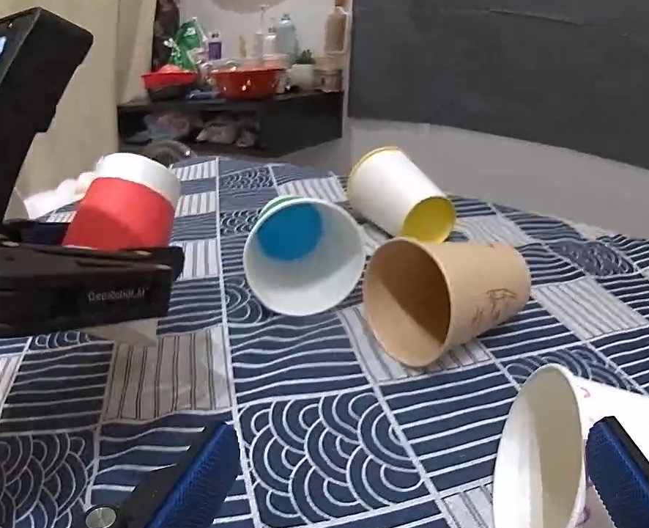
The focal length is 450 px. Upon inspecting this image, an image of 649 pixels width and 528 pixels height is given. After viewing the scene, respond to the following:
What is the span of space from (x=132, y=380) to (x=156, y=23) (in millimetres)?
1464

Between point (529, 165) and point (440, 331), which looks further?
point (529, 165)

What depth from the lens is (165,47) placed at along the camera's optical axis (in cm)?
130.7

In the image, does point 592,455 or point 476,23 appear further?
point 476,23

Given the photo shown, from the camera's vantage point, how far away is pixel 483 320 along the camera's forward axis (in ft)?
0.765

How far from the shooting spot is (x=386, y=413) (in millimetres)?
210

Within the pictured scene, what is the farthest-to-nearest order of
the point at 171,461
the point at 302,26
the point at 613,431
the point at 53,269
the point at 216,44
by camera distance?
the point at 216,44
the point at 302,26
the point at 171,461
the point at 53,269
the point at 613,431

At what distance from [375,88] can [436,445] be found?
1.078m

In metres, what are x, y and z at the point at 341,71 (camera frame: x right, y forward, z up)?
(0.030, 1.144, 0.520)

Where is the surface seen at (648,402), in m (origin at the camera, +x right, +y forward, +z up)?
(0.107, 0.117, -0.046)

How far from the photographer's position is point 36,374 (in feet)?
0.765

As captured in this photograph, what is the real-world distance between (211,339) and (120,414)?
77mm

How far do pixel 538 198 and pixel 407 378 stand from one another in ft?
2.986

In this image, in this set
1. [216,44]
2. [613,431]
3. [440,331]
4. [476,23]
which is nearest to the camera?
[613,431]

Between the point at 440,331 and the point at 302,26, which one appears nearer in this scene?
the point at 440,331

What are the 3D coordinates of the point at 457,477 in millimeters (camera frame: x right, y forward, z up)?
(55, 172, -92)

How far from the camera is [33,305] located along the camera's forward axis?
0.112m

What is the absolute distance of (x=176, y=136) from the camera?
3.931ft

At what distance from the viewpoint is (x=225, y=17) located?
126.2 centimetres

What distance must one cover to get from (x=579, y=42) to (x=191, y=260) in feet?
3.028

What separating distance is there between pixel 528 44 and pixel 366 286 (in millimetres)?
896

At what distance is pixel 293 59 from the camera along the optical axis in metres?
1.164

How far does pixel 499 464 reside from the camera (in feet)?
0.539
